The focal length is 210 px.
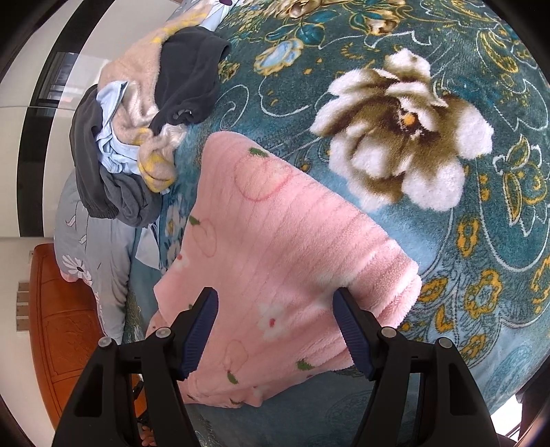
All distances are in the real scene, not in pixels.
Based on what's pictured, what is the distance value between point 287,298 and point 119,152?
0.379 meters

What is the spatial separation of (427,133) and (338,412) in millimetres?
277

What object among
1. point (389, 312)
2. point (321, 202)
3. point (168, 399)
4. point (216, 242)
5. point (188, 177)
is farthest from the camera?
point (188, 177)

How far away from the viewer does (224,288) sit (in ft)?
0.599

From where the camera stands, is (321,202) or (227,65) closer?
(321,202)

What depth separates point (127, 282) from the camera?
0.580 meters

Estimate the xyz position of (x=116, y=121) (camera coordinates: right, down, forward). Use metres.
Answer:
(-0.264, -0.190, 0.237)

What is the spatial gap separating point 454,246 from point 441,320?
59 millimetres

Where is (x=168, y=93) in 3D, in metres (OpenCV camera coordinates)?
(-0.190, -0.258, 0.279)

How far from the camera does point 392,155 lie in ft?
0.455

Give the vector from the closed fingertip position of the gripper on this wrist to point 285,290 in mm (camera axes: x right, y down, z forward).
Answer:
(7, 1, 14)

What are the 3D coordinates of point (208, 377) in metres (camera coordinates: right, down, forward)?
(-0.070, 0.150, 0.180)

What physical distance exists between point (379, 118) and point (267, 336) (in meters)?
0.202

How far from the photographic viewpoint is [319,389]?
17.4 cm

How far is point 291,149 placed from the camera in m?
0.198

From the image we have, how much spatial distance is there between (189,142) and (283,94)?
0.660 ft

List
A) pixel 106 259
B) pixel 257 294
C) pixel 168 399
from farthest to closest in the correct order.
pixel 106 259, pixel 257 294, pixel 168 399

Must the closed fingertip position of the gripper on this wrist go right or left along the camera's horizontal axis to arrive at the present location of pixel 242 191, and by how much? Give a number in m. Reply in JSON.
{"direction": "left", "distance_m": 0.025}

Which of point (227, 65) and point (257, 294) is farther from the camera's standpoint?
point (227, 65)

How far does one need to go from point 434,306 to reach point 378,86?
192 mm

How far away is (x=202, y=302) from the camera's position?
98 mm

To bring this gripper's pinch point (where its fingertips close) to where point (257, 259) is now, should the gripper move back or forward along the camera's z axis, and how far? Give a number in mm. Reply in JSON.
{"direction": "forward", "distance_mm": 29}

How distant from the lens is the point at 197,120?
0.937ft

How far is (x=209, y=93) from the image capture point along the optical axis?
10.58 inches

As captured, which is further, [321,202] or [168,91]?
[168,91]

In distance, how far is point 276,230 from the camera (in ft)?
0.468

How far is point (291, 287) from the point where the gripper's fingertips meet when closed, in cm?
1.5
